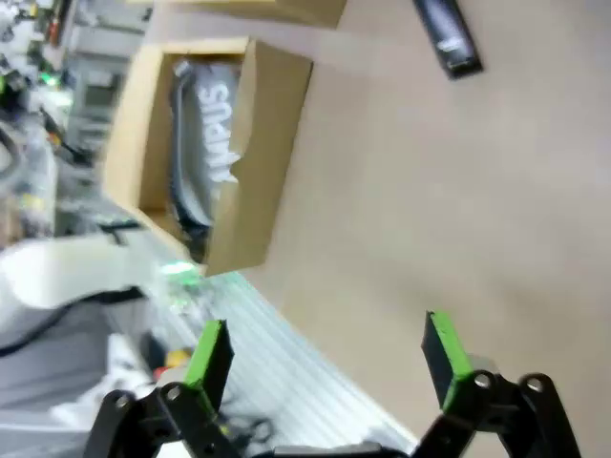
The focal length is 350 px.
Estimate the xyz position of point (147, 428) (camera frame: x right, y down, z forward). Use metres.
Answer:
(-0.047, 0.057, 0.084)

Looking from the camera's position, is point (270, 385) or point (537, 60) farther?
point (270, 385)

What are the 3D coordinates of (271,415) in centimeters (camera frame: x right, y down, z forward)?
(-6.9, 35.6, 62.5)

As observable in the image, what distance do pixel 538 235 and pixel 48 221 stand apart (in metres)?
2.33

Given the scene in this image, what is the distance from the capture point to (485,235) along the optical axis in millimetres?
249

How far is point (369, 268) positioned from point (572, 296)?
0.595 ft

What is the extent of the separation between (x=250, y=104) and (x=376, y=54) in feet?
0.41

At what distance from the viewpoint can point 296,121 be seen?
35.2cm

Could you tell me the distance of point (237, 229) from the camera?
13.69 inches

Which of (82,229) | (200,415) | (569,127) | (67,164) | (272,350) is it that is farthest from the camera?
(82,229)

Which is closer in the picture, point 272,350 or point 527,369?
point 527,369

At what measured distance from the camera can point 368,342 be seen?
1.069 ft

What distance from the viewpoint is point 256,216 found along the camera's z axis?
363mm

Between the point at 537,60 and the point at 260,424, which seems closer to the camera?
the point at 537,60

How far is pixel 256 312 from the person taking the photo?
62.5 cm

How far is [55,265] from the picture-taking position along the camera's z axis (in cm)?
46.4

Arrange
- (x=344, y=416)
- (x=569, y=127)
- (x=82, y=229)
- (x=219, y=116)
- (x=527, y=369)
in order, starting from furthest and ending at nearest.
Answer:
(x=82, y=229) > (x=344, y=416) > (x=219, y=116) > (x=527, y=369) > (x=569, y=127)

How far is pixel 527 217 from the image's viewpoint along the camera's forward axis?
8.89 inches

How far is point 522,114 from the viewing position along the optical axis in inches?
8.58

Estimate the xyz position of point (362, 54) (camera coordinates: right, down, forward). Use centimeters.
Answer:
(5.3, -17.3, 30.0)

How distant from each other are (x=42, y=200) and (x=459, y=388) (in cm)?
248.9

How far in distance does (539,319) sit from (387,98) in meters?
0.23

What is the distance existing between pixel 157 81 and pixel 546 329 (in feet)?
1.63
